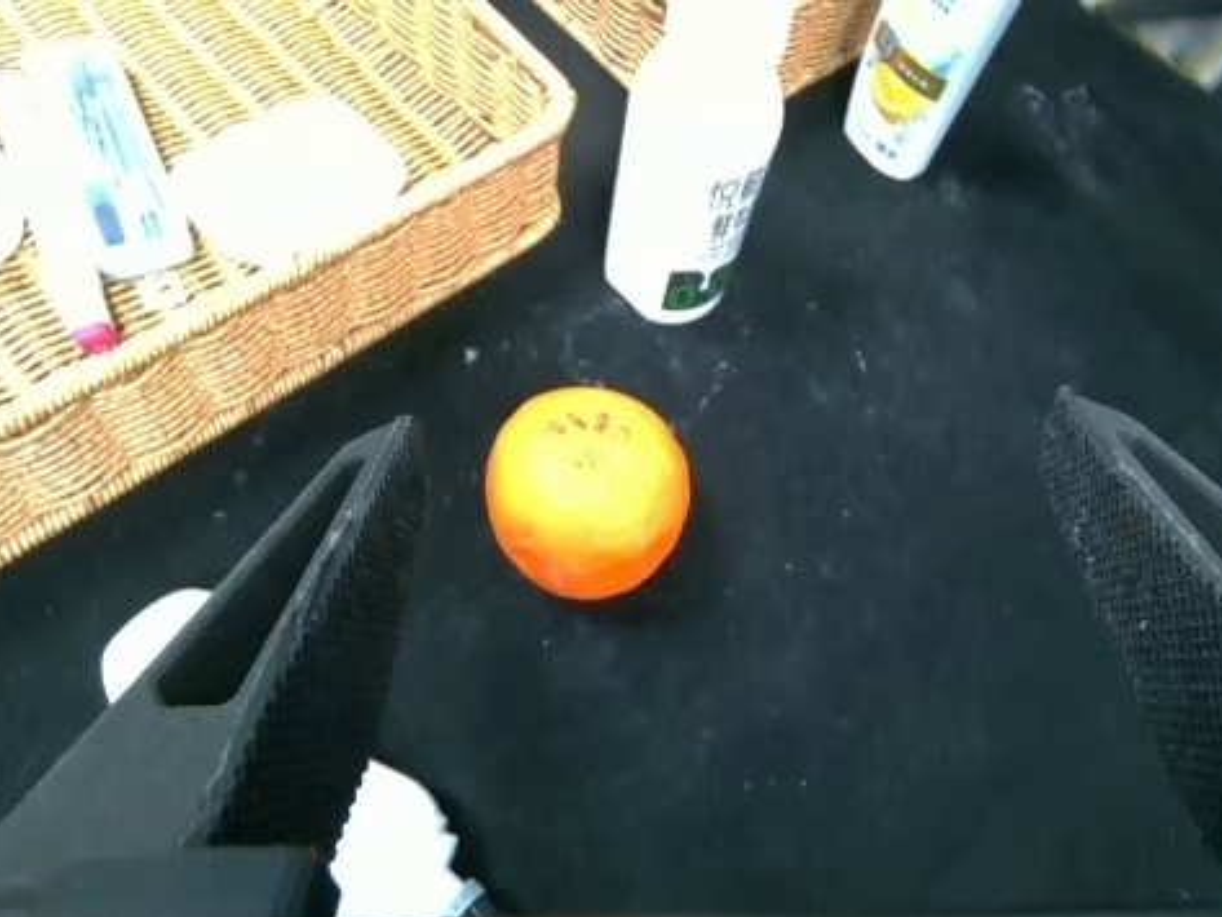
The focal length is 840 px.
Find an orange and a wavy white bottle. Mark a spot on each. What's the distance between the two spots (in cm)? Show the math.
Orange: pixel (587, 466), depth ≈ 27.0 cm
Wavy white bottle: pixel (709, 99), depth ≈ 29.1 cm
Offset in the image plane ≈ 13.4 cm
Depth offset = 29.1 − 27.0 = 2.1 cm
Distance = √(offset in the image plane² + depth offset²) = √(13.4² + 2.1²) = 13.6 cm
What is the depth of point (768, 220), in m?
0.42
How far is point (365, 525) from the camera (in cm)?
9.8
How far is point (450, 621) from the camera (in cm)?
31.0
